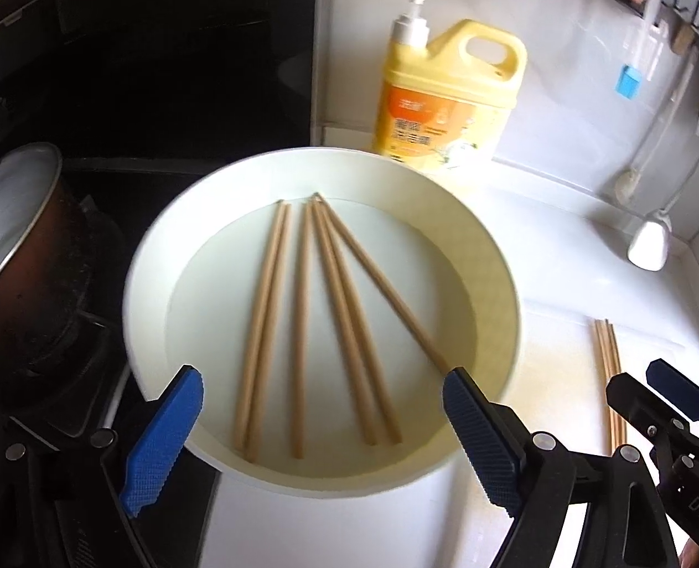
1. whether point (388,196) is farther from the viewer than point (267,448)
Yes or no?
Yes
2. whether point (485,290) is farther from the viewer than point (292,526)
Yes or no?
Yes
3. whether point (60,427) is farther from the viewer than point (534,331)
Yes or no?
No
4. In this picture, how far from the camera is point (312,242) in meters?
0.307 m
